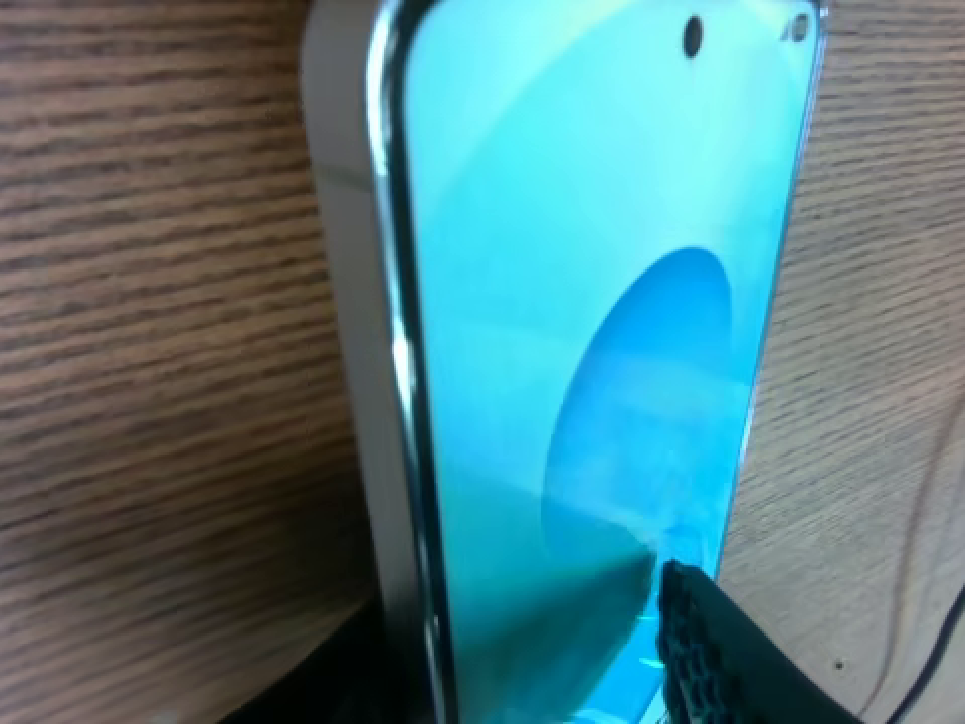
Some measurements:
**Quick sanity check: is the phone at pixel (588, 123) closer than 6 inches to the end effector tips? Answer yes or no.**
yes

